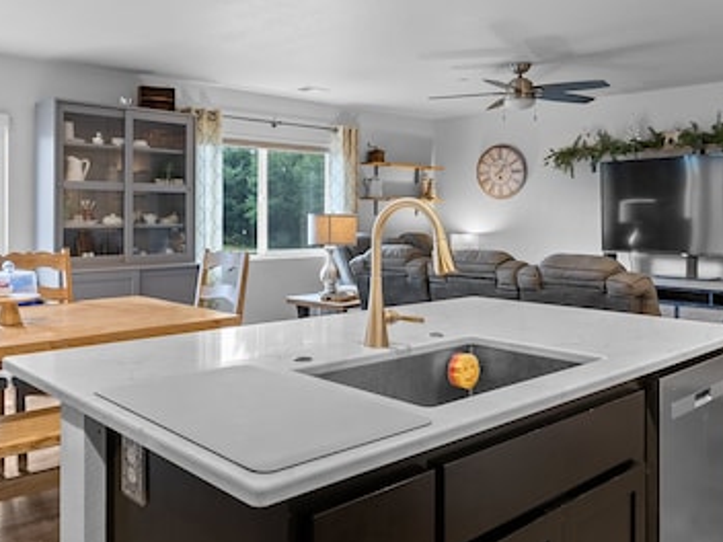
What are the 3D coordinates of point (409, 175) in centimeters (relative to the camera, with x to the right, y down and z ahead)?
(52, -109, 796)

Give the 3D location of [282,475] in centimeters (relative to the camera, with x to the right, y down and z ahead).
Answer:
(-11, 28, 97)

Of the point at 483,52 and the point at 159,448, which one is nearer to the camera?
the point at 159,448

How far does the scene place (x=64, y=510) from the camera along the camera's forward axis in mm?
1508

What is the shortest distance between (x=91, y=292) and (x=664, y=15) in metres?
3.90

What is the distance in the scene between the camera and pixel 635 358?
183cm

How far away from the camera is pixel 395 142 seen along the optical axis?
25.3 ft

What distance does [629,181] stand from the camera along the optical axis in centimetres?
650

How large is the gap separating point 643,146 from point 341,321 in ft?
16.5

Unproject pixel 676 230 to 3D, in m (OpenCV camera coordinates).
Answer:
(2.63, -0.36, 6.26)

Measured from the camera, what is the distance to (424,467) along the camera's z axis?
4.16ft

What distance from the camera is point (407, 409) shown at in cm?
129

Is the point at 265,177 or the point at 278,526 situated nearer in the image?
the point at 278,526

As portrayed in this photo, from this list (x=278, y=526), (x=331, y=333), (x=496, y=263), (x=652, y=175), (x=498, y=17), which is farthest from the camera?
(x=652, y=175)

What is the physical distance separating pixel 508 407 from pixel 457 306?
1.29 meters

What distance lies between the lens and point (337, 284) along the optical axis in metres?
6.23

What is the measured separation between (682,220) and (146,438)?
5945 millimetres

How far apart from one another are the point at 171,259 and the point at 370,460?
4319 millimetres

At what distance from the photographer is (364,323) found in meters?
2.22

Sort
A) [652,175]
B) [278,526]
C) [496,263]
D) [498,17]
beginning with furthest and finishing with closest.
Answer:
[652,175], [496,263], [498,17], [278,526]

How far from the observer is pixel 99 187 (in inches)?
187

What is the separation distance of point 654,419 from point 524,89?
3.38 metres

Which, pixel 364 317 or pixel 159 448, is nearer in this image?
pixel 159 448
